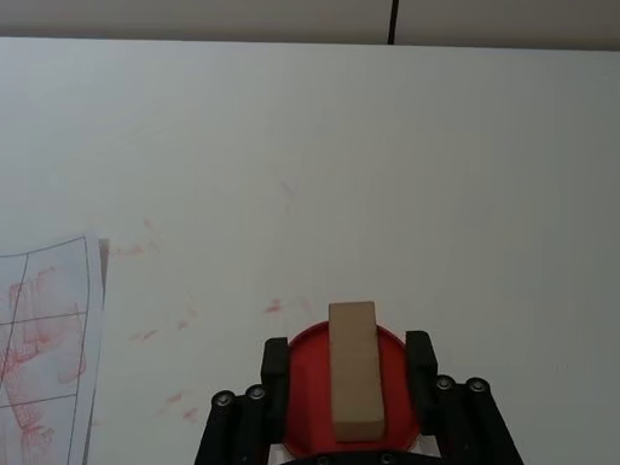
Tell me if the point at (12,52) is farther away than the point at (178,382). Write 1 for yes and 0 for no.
1

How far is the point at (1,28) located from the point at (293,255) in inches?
approximately 12.5 inches

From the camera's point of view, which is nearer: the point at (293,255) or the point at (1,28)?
the point at (293,255)

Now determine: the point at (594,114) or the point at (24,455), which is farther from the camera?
the point at (594,114)

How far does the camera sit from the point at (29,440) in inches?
approximately 8.5 inches

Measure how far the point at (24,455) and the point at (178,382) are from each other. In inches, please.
approximately 2.7 inches

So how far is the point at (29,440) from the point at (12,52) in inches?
approximately 10.2 inches

